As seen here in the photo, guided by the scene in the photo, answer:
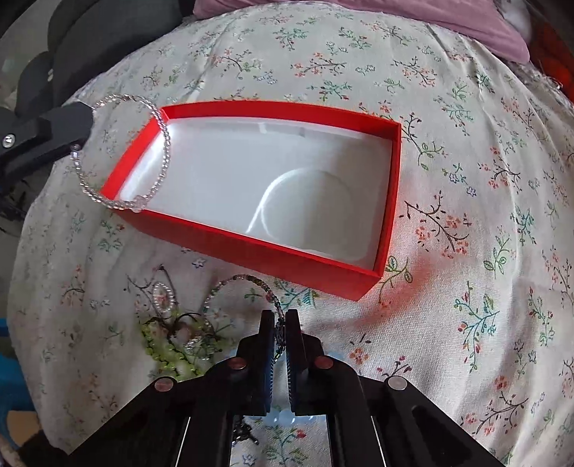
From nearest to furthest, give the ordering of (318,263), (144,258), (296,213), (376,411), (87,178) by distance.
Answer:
(376,411) → (318,263) → (296,213) → (144,258) → (87,178)

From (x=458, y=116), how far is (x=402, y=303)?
198 mm

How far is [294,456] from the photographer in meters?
0.09

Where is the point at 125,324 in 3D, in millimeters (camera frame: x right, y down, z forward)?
(-126, 68, 143)

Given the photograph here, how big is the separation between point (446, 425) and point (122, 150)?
342 mm

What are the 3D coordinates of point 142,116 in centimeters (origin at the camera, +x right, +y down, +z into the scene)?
(-18.6, -15.9, 24.2)

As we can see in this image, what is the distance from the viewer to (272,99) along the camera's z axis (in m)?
0.20

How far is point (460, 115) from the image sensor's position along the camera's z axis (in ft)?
0.56

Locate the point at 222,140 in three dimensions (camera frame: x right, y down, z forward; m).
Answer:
(-0.043, -0.064, 0.150)

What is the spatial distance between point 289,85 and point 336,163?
0.462ft

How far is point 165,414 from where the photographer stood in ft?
0.15

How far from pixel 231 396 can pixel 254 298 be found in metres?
0.08

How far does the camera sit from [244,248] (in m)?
0.11

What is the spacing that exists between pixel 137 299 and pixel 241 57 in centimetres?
29.0

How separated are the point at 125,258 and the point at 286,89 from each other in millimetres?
216

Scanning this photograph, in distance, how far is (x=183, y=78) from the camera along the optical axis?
26.1 centimetres

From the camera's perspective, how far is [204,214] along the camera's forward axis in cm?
13.0

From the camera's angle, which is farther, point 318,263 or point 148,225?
point 148,225

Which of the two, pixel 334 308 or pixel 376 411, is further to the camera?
pixel 334 308

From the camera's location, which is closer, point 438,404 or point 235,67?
point 438,404

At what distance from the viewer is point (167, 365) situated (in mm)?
128

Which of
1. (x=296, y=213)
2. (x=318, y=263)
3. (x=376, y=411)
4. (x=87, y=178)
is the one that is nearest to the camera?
(x=376, y=411)

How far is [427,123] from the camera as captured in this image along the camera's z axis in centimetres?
17.3
